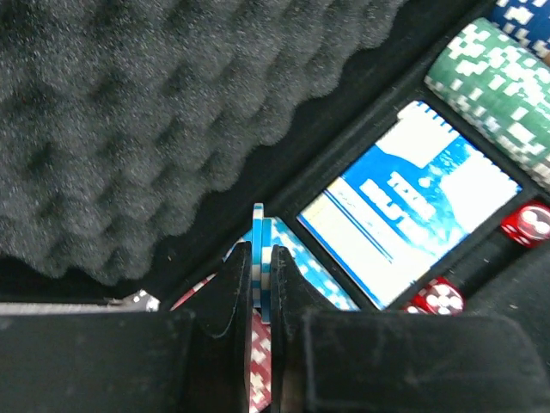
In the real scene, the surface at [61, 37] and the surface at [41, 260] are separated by 9.7 centimetres, point to point.
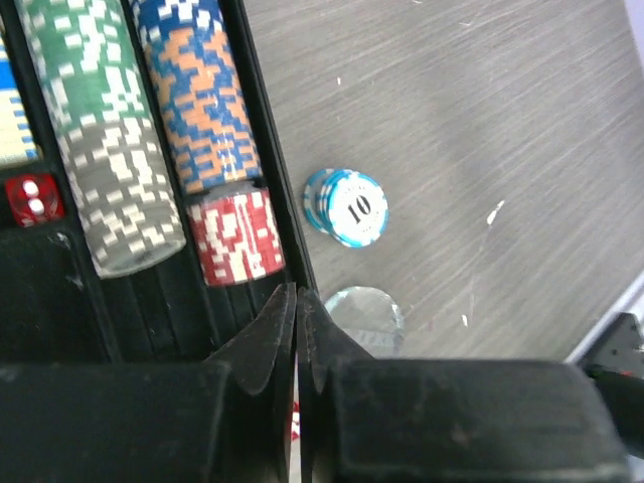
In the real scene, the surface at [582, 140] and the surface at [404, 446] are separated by 46.4 centimetres, point to point.
